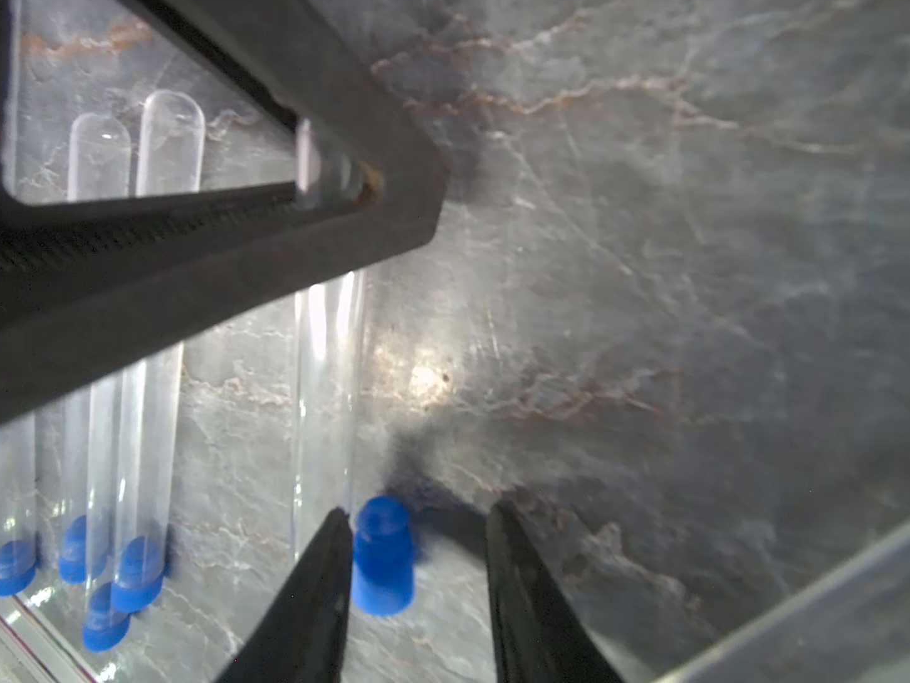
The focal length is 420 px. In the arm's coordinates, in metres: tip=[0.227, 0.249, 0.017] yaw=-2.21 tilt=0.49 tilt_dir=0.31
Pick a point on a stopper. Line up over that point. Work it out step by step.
Stopper: pixel (382, 555)
Going straight down, the gripper lands at: (433, 511)
Error right in the image ≈ -0.009 m
Error up in the image ≈ -0.007 m
Image right, in the arm's axes = (cos(yaw), sin(yaw)) = (cos(-2.21), sin(-2.21)) = (-0.597, -0.803)
Image up, in the arm's axes = (-sin(yaw), cos(yaw)) = (0.803, -0.597)
Move = error right · image right + error up · image up = -0.009 · (-0.597, -0.803) + (-0.007) · (0.803, -0.597) = (0.000, 0.011) m
Goal = tip + move = (0.227, 0.249) + (0.000, 0.011) = (0.227, 0.260) m
Length of the move = √(0.000² + 0.011²) = 0.011 m
Lined up already (within 0.02 m)? 0.011 < 0.02, so yes
